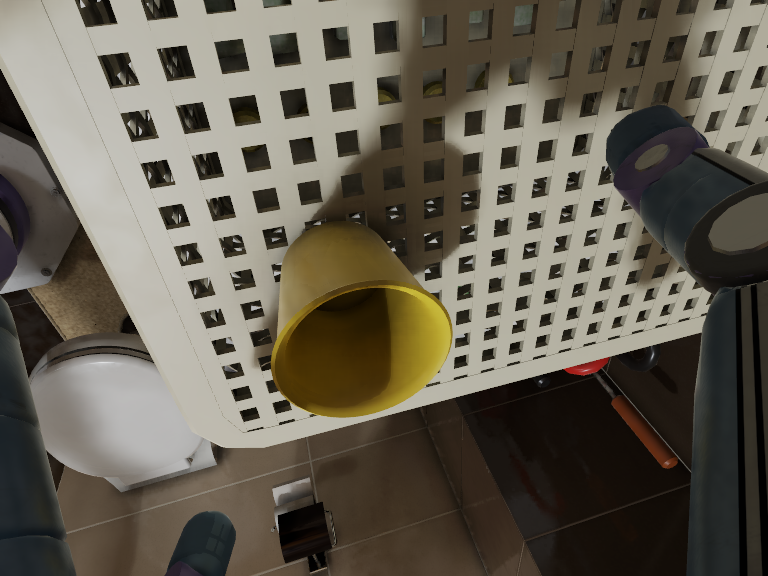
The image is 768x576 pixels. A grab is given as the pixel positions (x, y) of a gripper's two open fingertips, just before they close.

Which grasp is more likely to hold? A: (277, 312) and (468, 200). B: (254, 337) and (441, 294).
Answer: B

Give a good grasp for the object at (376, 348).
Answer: [[245, 342], [449, 272]]

